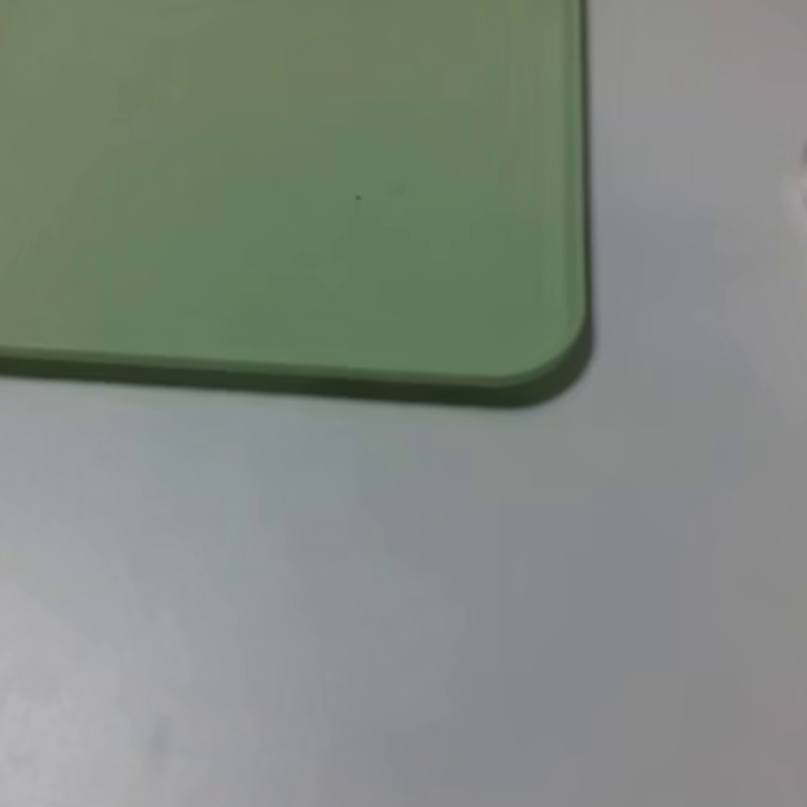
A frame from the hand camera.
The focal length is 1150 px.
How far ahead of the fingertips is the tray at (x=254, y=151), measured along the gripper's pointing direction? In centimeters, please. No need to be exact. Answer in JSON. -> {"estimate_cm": 31}
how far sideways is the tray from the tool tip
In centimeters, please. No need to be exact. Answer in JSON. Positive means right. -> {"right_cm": -4}
